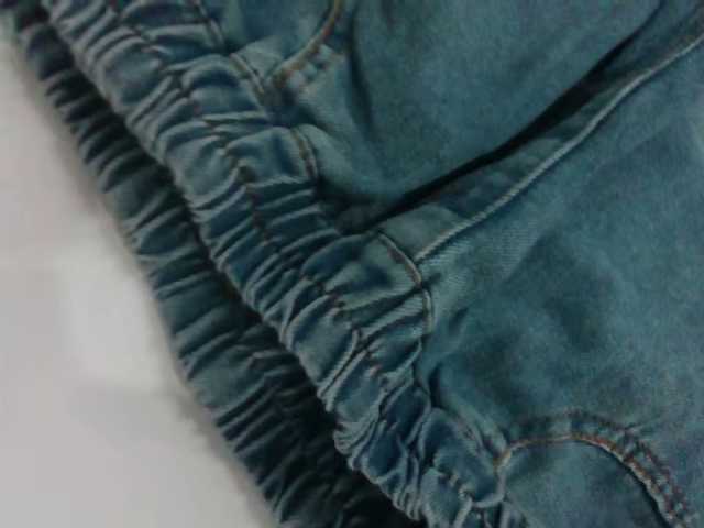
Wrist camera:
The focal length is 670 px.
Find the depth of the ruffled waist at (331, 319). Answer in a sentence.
Measured from the camera, the ruffled waist at (331, 319) is 187 mm away.
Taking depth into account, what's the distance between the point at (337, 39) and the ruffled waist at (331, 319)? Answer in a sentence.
A string stretched from the point at (337, 39) to the ruffled waist at (331, 319) would measure 100 mm.
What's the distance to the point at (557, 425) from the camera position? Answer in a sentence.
The distance between the lens and the point at (557, 425) is 233 mm.
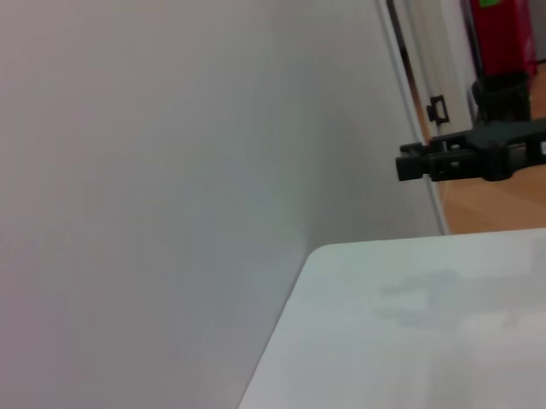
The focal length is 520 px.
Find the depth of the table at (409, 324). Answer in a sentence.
Measured from the camera, the table at (409, 324) is 516 mm away.
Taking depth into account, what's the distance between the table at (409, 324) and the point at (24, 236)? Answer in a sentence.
A string stretched from the table at (409, 324) to the point at (24, 236) would measure 360 mm.
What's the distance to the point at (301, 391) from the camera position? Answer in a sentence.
The distance between the lens and the point at (301, 391) is 497 mm.
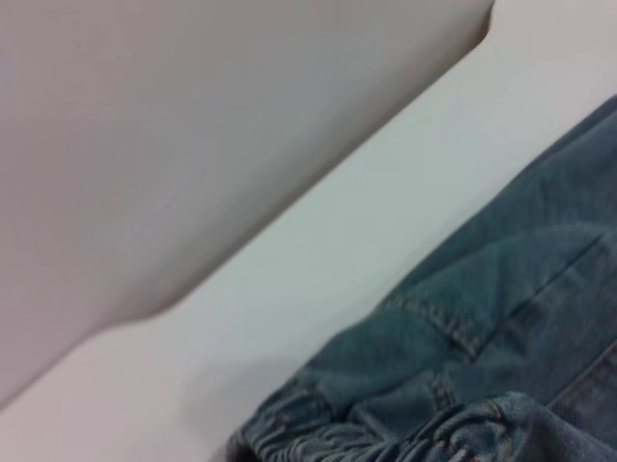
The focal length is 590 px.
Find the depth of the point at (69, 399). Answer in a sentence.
Measured from the camera, the point at (69, 399) is 337 mm away.
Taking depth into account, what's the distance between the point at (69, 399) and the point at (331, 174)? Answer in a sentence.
A string stretched from the point at (69, 399) to the point at (331, 174) would measure 211 mm.
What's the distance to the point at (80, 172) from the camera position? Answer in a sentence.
The distance between the lens and the point at (80, 172) is 286 mm.
